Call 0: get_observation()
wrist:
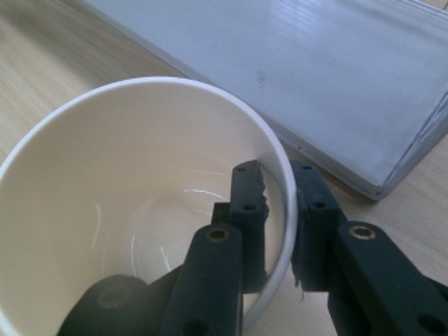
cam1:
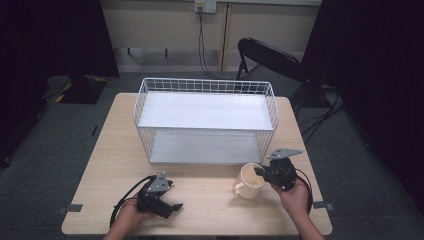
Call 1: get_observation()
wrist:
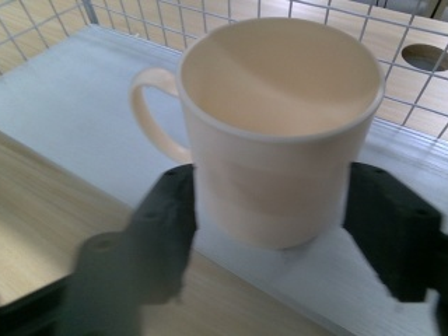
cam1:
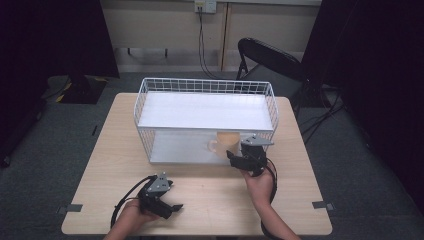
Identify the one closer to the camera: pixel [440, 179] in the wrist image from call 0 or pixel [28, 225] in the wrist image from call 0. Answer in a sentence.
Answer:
Looking at pixel [440, 179] in the wrist image from call 0 and pixel [28, 225] in the wrist image from call 0, the camera sits closer to pixel [28, 225] in the wrist image from call 0.
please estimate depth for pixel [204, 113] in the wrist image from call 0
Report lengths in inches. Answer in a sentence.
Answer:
Seen from the camera, pixel [204, 113] in the wrist image from call 0 lies at a depth of 5.2 inches.
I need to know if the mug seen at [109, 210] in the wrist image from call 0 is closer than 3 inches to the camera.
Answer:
No
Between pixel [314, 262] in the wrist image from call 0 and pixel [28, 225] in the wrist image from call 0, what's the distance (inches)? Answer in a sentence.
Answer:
The estimated distance from pixel [28, 225] in the wrist image from call 0 to pixel [314, 262] in the wrist image from call 0 is 3.6 inches.
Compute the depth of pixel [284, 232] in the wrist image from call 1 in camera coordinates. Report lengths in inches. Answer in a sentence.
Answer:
Pixel [284, 232] in the wrist image from call 1 lies at roughly 5.4 inches from the camera.
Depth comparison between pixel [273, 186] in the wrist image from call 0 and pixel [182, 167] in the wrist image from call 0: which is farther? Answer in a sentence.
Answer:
Of pixel [273, 186] in the wrist image from call 0 and pixel [182, 167] in the wrist image from call 0, the one with the larger depth is pixel [182, 167] in the wrist image from call 0.
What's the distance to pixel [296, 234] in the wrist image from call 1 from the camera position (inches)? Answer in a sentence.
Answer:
The z-distance from the camera to pixel [296, 234] in the wrist image from call 1 is 5.7 inches.
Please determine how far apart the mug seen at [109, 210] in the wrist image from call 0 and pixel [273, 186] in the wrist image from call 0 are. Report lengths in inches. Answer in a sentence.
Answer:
The distance from the mug seen at [109, 210] in the wrist image from call 0 to pixel [273, 186] in the wrist image from call 0 is 4.0 inches.
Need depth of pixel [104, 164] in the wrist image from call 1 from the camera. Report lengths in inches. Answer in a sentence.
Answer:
Pixel [104, 164] in the wrist image from call 1 sits 8.5 inches from the camera.
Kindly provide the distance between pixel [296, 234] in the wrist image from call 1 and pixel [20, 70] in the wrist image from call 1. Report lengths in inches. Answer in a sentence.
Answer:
The straight-line distance between pixel [296, 234] in the wrist image from call 1 and pixel [20, 70] in the wrist image from call 1 is 11.7 inches.
